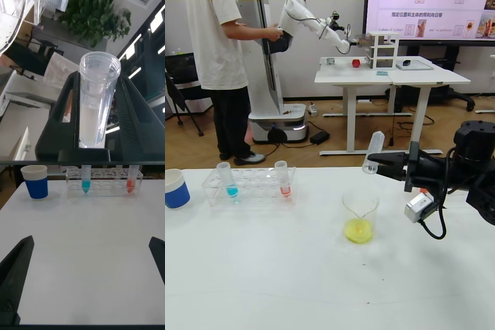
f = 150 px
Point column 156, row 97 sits 3.6 m from the camera.
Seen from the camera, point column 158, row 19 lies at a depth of 4.2 m.
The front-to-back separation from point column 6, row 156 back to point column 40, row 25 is 1.9 m.
